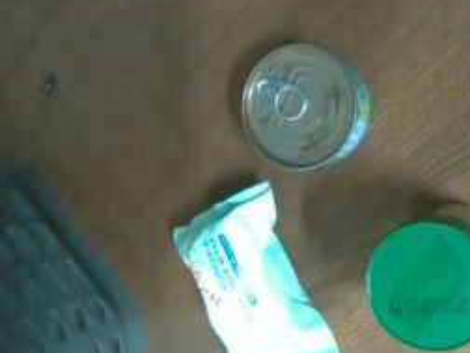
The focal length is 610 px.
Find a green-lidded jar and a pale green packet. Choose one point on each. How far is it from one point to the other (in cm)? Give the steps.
Green-lidded jar: pixel (437, 277), depth ≈ 29.7 cm
Pale green packet: pixel (267, 320), depth ≈ 38.3 cm
Difference across the image ≈ 9.5 cm
Depth difference = 38.3 - 29.7 = 8.6 cm
Total distance = √(difference across the image² + depth difference²) = √(9.5² + 8.6²) = 12.8 cm
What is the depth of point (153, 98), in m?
0.446
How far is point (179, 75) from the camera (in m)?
0.436
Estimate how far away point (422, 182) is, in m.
0.377
